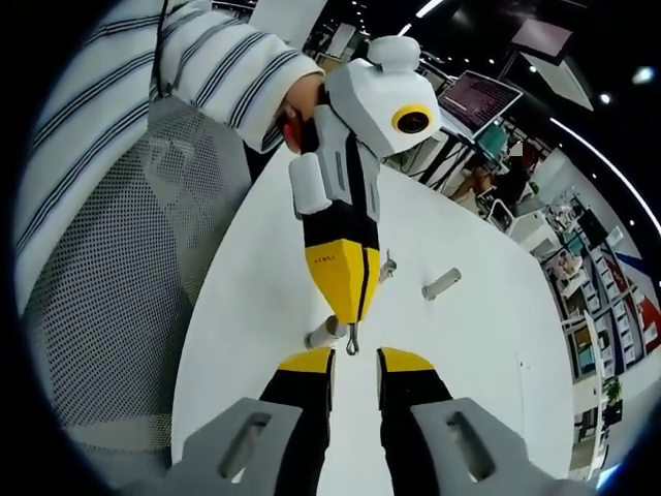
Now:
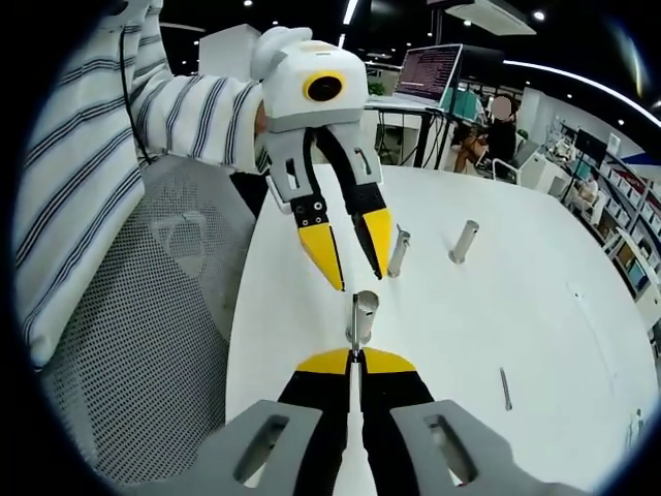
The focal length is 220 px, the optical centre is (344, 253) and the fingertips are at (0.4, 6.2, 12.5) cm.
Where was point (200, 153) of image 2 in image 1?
[204, 103]
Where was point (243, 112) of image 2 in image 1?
[273, 78]
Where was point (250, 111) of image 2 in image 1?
[282, 81]
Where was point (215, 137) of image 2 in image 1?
[227, 92]
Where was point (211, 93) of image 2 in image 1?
[242, 43]
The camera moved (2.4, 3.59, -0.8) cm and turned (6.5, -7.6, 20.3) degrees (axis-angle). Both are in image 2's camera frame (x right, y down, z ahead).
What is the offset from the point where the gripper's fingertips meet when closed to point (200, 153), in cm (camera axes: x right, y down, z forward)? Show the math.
Same point in image 1: (204, 103)
Lens distortion: too large to triangulate
Depth ≈ 18.1 cm
Right of the camera ≈ -15.5 cm
Down from the camera ≈ -10.7 cm
From the fingertips = (right, down, depth) - fingertips = (-15.5, -10.7, 18.1) - (0.4, 6.2, 12.5) = (-15.9, -16.9, 5.6) cm
Is that point where the fingertips would close? no
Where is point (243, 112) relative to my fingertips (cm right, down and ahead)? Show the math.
Same point in image 1: (273, 78)
Lens distortion: too large to triangulate
Depth ≈ 16.3 cm
Right of the camera ≈ -9.8 cm
Down from the camera ≈ -13.6 cm
From the fingertips = (right, down, depth) - fingertips = (-9.8, -13.6, 16.3) - (0.4, 6.2, 12.5) = (-10.2, -19.8, 3.8) cm
Is that point where the fingertips would close? no
